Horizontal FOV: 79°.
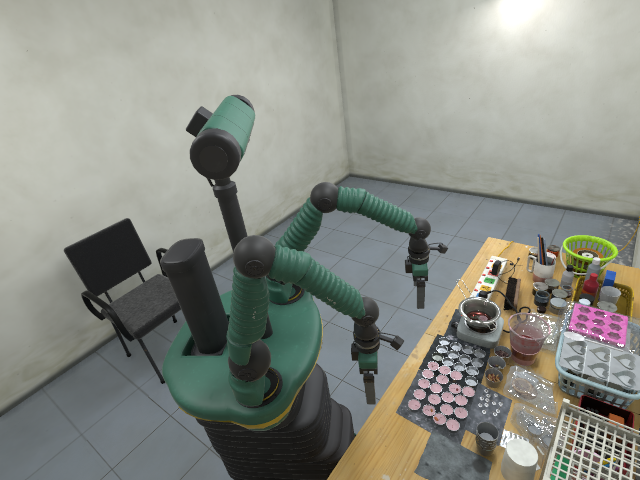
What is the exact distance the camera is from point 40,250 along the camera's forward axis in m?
2.329

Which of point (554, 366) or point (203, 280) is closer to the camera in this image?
point (203, 280)

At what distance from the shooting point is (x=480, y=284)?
1.640 meters

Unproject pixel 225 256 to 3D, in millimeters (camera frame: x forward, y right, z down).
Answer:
(3512, -861, 150)

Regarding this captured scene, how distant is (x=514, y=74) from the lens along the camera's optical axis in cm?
323.9

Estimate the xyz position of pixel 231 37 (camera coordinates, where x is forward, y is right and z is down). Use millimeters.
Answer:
(3049, -700, -1602)

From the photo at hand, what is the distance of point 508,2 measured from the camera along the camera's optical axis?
9.927 feet

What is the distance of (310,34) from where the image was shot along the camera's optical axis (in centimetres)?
374.0

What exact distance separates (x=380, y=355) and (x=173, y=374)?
1518mm

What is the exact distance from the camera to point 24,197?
2206 millimetres

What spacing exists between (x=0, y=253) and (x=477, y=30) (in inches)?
149.02

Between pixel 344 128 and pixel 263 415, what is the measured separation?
157.13 inches

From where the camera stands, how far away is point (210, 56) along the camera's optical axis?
9.648 feet

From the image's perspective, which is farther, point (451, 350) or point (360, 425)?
point (360, 425)

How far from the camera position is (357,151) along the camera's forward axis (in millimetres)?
4599

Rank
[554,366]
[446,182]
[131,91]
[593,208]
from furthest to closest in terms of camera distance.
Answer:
[446,182], [593,208], [131,91], [554,366]

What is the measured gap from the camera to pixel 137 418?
221.8cm

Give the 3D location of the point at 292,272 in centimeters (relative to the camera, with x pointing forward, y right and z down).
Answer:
(82.1, -5.9, 6.9)

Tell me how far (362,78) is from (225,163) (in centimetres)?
377.8

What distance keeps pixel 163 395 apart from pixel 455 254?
2.364 m

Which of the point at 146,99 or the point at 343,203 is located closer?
the point at 343,203

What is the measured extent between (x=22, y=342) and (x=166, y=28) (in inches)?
87.74

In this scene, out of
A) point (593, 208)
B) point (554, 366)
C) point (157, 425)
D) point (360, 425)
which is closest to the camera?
point (554, 366)
